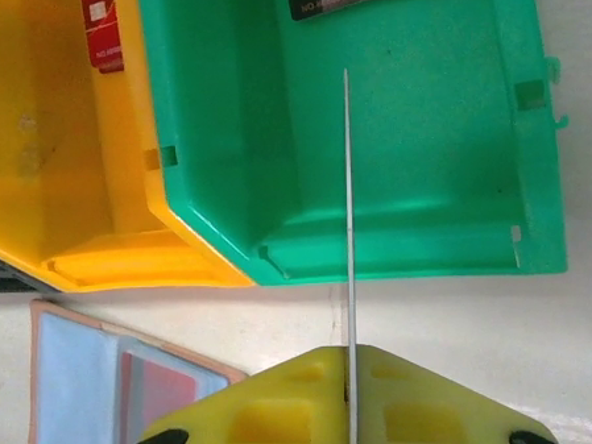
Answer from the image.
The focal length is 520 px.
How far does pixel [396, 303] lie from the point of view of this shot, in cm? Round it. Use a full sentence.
From the lens, pixel [396, 303] is about 23 centimetres away.
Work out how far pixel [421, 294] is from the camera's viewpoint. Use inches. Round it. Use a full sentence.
The camera sees pixel [421, 294] at a depth of 9 inches.
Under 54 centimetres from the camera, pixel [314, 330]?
Yes.
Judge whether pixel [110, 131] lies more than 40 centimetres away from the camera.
No.
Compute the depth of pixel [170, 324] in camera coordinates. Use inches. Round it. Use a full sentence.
In this image, the depth of pixel [170, 324] is roughly 12 inches.
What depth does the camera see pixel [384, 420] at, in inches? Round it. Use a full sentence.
The estimated depth of pixel [384, 420] from the camera is 3 inches.
